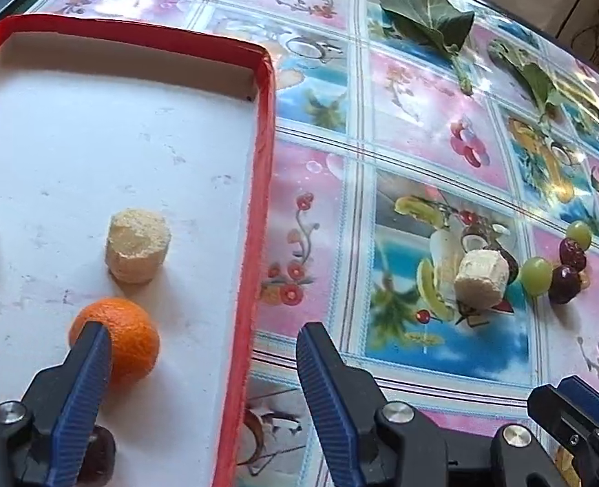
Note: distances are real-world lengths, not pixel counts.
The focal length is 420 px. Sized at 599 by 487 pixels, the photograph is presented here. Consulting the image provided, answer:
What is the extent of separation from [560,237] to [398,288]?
0.187 metres

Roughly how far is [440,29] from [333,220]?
12.13 inches

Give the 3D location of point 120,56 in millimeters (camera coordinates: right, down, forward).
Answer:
(-119, -131, 255)

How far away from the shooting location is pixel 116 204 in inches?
8.08

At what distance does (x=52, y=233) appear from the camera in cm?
18.6

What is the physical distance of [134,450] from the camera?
152 millimetres

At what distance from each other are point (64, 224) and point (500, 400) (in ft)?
0.865

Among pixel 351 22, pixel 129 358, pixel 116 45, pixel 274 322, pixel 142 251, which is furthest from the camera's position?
pixel 351 22

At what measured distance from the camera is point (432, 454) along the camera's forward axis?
0.071m

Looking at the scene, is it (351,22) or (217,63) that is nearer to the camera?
(217,63)

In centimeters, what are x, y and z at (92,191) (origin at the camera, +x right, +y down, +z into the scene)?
(-10.9, -2.8, 20.5)

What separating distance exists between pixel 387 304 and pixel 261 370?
7.9 cm

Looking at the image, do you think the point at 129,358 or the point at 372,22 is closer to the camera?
the point at 129,358

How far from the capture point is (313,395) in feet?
0.339

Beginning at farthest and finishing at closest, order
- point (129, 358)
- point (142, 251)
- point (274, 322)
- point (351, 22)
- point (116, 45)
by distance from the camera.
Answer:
1. point (351, 22)
2. point (116, 45)
3. point (274, 322)
4. point (142, 251)
5. point (129, 358)

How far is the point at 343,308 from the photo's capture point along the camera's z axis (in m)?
0.220

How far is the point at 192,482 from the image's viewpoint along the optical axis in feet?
0.505

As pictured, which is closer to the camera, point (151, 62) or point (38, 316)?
point (38, 316)

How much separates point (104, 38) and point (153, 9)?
0.085 metres

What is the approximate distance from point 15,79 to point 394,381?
0.304 metres

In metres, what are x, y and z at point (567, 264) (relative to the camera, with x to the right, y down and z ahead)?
(0.217, 0.019, 0.290)

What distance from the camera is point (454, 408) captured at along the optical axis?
0.211m

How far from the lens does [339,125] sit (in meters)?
0.290
